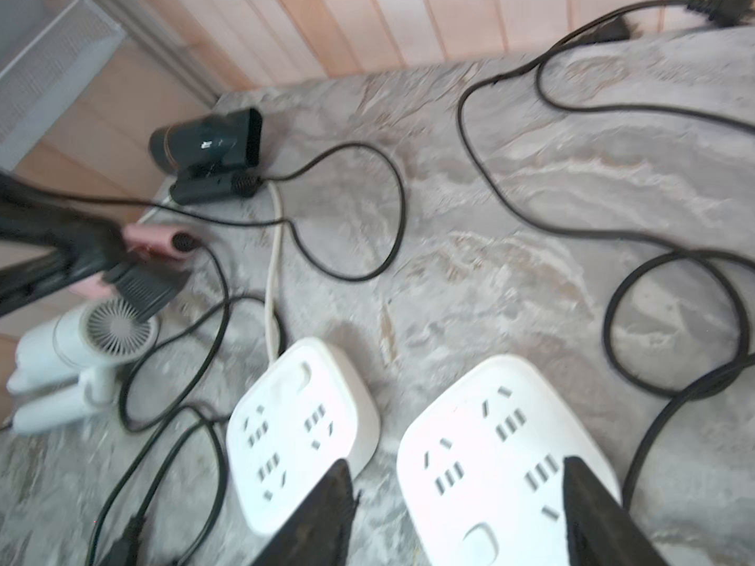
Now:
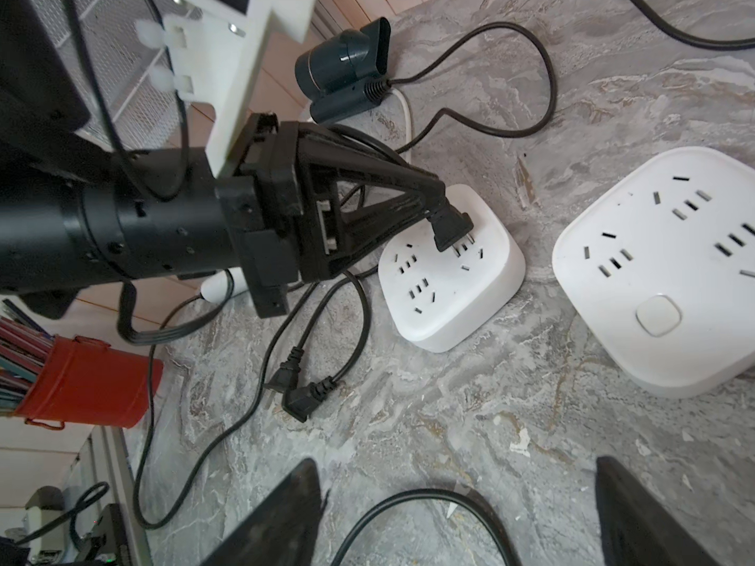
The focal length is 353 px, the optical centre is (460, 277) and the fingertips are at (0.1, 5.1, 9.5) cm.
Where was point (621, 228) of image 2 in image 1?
[456, 437]
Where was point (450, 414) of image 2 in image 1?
out of view
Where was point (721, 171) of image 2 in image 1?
[534, 392]
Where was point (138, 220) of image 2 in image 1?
out of view
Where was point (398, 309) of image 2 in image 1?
[247, 492]
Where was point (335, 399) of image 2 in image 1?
out of view
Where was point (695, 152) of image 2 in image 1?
[516, 364]
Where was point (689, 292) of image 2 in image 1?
[504, 524]
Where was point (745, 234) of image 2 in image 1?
[548, 468]
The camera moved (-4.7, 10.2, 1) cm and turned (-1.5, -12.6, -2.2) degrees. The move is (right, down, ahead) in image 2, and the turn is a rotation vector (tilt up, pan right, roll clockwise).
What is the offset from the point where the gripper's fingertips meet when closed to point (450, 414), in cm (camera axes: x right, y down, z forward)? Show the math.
In image 1: out of view, so can't triangulate
Estimated depth ≈ 23.0 cm
Right of the camera ≈ -0.6 cm
Down from the camera ≈ 8.3 cm
Offset = (right, down, depth) - fingertips = (-0.6, 8.3, 23.0) - (0.1, 5.1, 9.5) = (-0.7, 3.2, 13.5) cm
Between the fingers? no
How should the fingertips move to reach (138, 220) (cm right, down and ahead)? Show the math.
In image 1: out of view, so can't triangulate
Estimated depth ≈ 14.9 cm
Right of the camera = (x - centre x) × depth / focal length = (138 - 460) × 14.9 / 353 = -13.6 cm
Down from the camera = (y - centre y) × depth / focal length = (220 - 277) × 14.9 / 353 = -2.4 cm
Offset = (right, down, depth) - fingertips = (-13.6, -2.4, 14.9) - (0.1, 5.1, 9.5) = (-13.7, -7.5, 5.4) cm
Between the fingers? no
